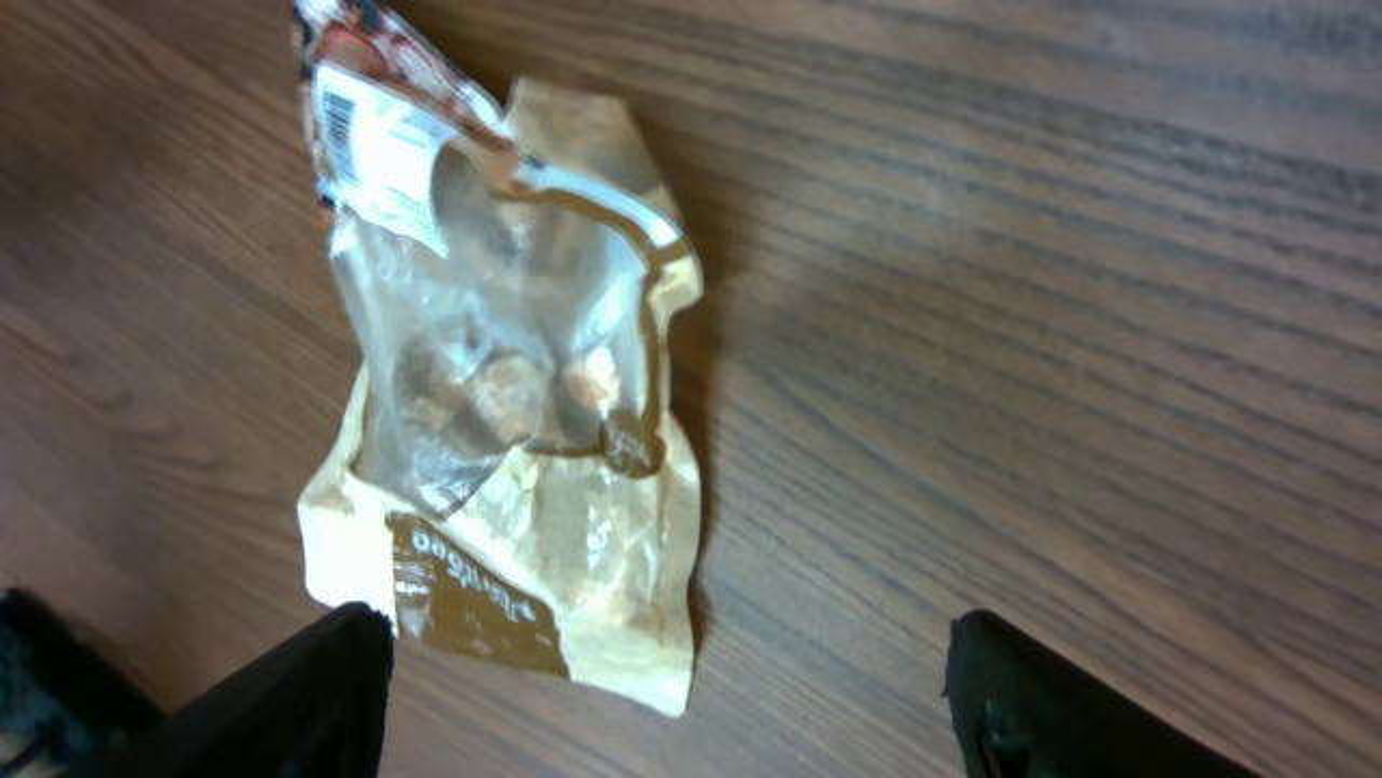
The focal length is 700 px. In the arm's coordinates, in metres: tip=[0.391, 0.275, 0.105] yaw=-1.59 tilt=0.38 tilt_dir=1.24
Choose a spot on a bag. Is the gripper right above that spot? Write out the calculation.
Bag: pixel (502, 500)
Where the gripper would land: (830, 399)
Error right in the image ≈ -0.090 m
Error up in the image ≈ -0.035 m
Image right, in the arm's axes = (cos(yaw), sin(yaw)) = (cos(-1.59), sin(-1.59)) = (-0.019, -1.000)
Image up, in the arm's axes = (-sin(yaw), cos(yaw)) = (1.000, -0.019)
Move = error right × image right + error up × image up = -0.090 × (-0.019, -1.000) + (-0.035) × (1.000, -0.019) = (-0.033, 0.091) m
Target = tip + move = (0.391, 0.275) + (-0.033, 0.091) = (0.358, 0.366) m
Length of the move = √((-0.033)² + 0.091²) = 0.097 m
Lined up (within 0.02 m)? 0.097 ≥ 0.02, so no
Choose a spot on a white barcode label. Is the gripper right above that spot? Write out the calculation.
White barcode label: pixel (385, 139)
Where the gripper would land: (830, 399)
Error right in the image ≈ -0.108 m
Error up in the image ≈ 0.067 m
Image right, in the arm's axes = (cos(yaw), sin(yaw)) = (cos(-1.59), sin(-1.59)) = (-0.019, -1.000)
Image up, in the arm's axes = (-sin(yaw), cos(yaw)) = (1.000, -0.019)
Move = error right × image right + error up × image up = -0.108 × (-0.019, -1.000) + 0.067 × (1.000, -0.019) = (0.069, 0.107) m
Target = tip + move = (0.391, 0.275) + (0.069, 0.107) = (0.460, 0.382) m
Length of the move = √(0.069² + 0.107²) = 0.127 m
Lined up (within 0.02 m)? 0.127 ≥ 0.02, so no
